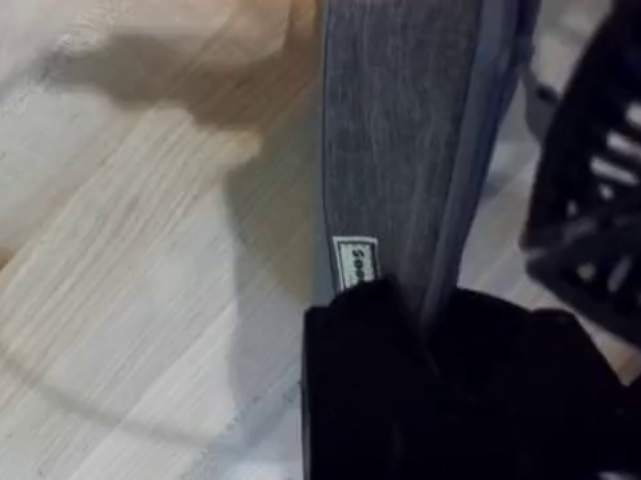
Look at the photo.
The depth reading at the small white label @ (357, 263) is 0.195 meters.
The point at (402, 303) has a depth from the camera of 0.172 meters.
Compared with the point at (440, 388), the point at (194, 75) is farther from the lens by 0.085 meters.
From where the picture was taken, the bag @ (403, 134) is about 0.173 meters away.
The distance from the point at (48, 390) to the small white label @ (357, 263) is 0.169 meters.
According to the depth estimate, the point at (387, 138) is 0.178 meters from the camera.
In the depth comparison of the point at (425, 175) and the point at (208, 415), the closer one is the point at (425, 175).
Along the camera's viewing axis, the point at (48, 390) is 0.235 meters out.
